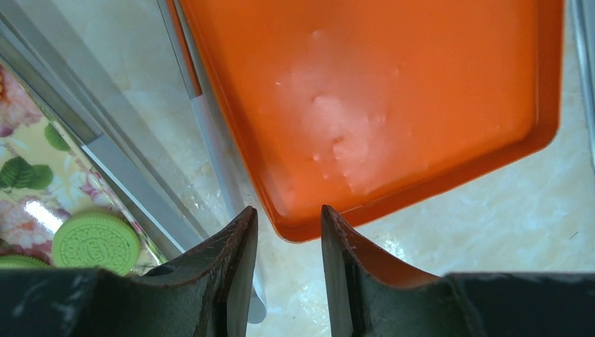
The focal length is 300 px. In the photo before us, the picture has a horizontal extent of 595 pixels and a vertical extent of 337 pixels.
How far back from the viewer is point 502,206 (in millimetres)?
233

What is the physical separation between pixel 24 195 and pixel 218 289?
0.164m

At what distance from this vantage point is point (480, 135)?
0.209m

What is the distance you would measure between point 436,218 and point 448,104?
0.084 meters

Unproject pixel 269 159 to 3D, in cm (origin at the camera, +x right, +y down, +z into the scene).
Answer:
(-1.8, -0.7, 18.6)

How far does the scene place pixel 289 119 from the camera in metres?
0.180

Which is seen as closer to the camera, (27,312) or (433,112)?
(27,312)

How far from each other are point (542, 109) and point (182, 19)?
0.785 feet

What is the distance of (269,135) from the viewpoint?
18.1 centimetres

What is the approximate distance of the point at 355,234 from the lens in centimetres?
10.6

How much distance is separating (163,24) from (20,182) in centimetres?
11.5

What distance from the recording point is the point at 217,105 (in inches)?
6.72

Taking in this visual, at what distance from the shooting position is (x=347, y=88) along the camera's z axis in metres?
0.181

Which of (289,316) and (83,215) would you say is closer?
(83,215)

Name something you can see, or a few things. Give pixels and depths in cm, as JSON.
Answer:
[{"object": "orange lid", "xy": [365, 105], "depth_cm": 18.7}]

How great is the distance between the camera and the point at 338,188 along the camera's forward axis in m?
0.201

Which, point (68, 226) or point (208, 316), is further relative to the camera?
point (68, 226)

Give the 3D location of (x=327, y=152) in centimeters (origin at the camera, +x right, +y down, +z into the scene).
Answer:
(1.9, -1.2, 19.1)
